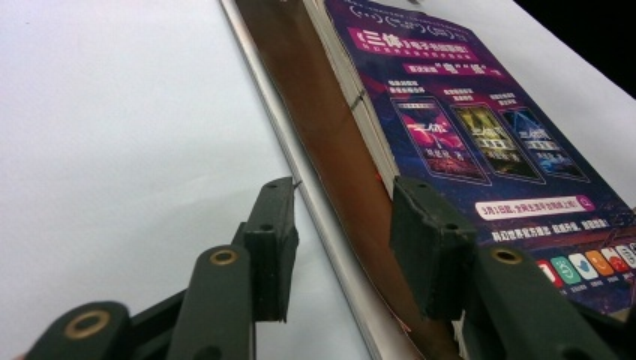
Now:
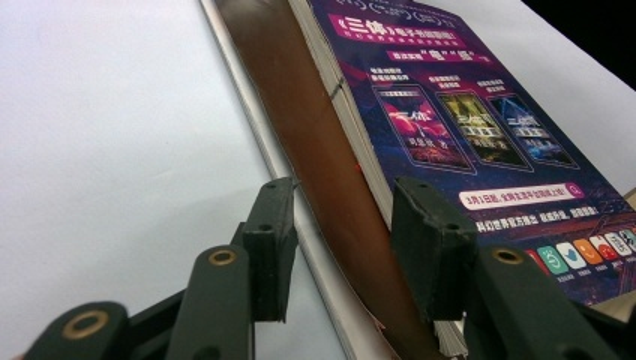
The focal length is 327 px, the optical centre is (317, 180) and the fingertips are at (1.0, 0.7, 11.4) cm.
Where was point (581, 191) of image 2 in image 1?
[591, 203]
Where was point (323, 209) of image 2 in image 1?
[348, 216]
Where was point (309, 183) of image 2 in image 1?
[335, 191]
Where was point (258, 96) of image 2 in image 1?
[285, 107]
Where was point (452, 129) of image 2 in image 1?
[467, 141]
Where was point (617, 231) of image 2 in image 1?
[627, 244]
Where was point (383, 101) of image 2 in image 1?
[401, 113]
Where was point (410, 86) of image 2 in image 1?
[426, 98]
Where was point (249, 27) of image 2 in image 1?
[274, 40]
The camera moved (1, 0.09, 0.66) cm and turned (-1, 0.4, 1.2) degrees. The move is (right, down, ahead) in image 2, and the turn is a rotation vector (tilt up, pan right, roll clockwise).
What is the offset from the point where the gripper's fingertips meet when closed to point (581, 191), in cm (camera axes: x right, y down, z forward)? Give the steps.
Match in image 1: (591, 203)
Lens distortion: small
Corrected for the turn = (591, 203) rotated by (1, -0.4, -1.2) degrees = (587, 191)
Disparity in x = 587 − 581 = 6 px, too small to triangulate
Estimated depth ≈ 19.7 cm
Right of the camera ≈ 16.1 cm
Down from the camera ≈ 0.7 cm
Offset = (right, down, depth) − fingertips = (16.1, 0.7, 19.7) − (1.0, 0.7, 11.4) = (15.1, 0.0, 8.3) cm
Between the fingers? no
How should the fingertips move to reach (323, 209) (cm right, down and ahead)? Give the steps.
Match in image 1: (348, 216)
Lens distortion: small
Corrected for the turn = (348, 216) rotated by (1, -0.4, -1.2) degrees = (346, 210)
Disparity in x = 346 − 323 = 23 px
Pixels from centre = 346 − 317 = 29 px
Depth = (focal length × move right − pixels from centre × move ahead) ÷ disparity = (327 × 1 − 29 × 0.66) ÷ 23 = (327 − 19.14) ÷ 23 = 307.86 ÷ 23 = 13.4 cm
Right of the camera = (x − centre x) × depth ÷ focal length = (323 − 317) × 13.4 ÷ 327 = 0.2 cm
Down from the camera = (y − centre y) × depth ÷ focal length = (209 − 180) × 13.4 ÷ 327 = 1.2 cm
Offset = (right, down, depth) − fingertips = (0.2, 1.2, 13.4) − (1.0, 0.7, 11.4) = (-0.8, 0.5, 2.0) cm
Between the fingers? no
